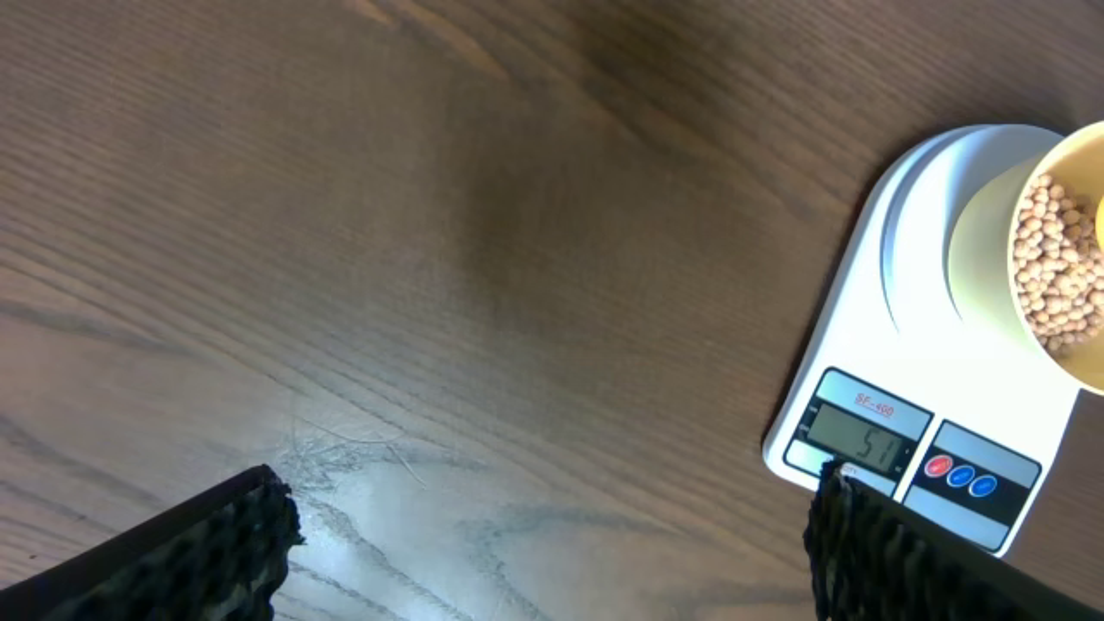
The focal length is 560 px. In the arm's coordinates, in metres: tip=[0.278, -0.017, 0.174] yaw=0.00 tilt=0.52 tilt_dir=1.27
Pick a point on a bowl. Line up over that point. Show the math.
Bowl: pixel (984, 235)
Spot straight below the gripper: (489, 395)
Gap right in the picture ≈ 0.211 m
Gap up in the picture ≈ 0.076 m
Picture right, in the arm's axes = (cos(yaw), sin(yaw)) = (cos(0.00), sin(0.00)) = (1.000, 0.000)
Picture up, in the arm's axes = (-sin(yaw), cos(yaw)) = (0.000, 1.000)
Move = gap right × picture right + gap up × picture up = 0.211 × (1.000, 0.000) + 0.076 × (0.000, 1.000) = (0.211, 0.076) m
Goal = tip + move = (0.278, -0.017) + (0.211, 0.076) = (0.489, 0.059) m
Distance to move = √(0.211² + 0.076²) = 0.224 m
Lined up before the move (within 0.02 m)? 0.224 ≥ 0.02, so no
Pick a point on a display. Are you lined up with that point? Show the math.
Display: pixel (856, 439)
Spot straight below the gripper: (489, 395)
Gap right in the picture ≈ 0.185 m
Gap up in the picture ≈ -0.021 m
Picture right, in the arm's axes = (cos(yaw), sin(yaw)) = (cos(0.00), sin(0.00)) = (1.000, 0.000)
Picture up, in the arm's axes = (-sin(yaw), cos(yaw)) = (0.000, 1.000)
Move = gap right × picture right + gap up × picture up = 0.185 × (1.000, 0.000) + (-0.021) × (0.000, 1.000) = (0.185, -0.021) m
Goal = tip + move = (0.278, -0.017) + (0.185, -0.021) = (0.463, -0.038) m
Distance to move = √(0.185² + (-0.021)²) = 0.186 m
Lined up (within 0.02 m)? 0.186 ≥ 0.02, so no
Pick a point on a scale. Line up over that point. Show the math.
Scale: pixel (906, 404)
Spot straight below the gripper: (489, 395)
Gap right in the picture ≈ 0.211 m
Gap up in the picture ≈ -0.003 m
Picture right, in the arm's axes = (cos(yaw), sin(yaw)) = (cos(0.00), sin(0.00)) = (1.000, 0.000)
Picture up, in the arm's axes = (-sin(yaw), cos(yaw)) = (0.000, 1.000)
Move = gap right × picture right + gap up × picture up = 0.211 × (1.000, 0.000) + (-0.003) × (0.000, 1.000) = (0.211, -0.003) m
Goal = tip + move = (0.278, -0.017) + (0.211, -0.003) = (0.489, -0.020) m
Distance to move = √(0.211² + (-0.003)²) = 0.211 m
Lined up before the move (within 0.02 m)? 0.211 ≥ 0.02, so no
